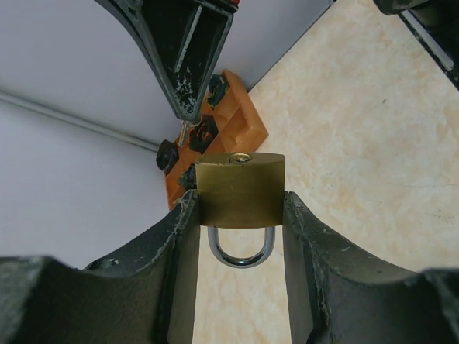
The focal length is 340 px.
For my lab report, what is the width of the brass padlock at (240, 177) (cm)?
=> 3 centimetres
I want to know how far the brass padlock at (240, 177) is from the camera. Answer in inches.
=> 5 inches
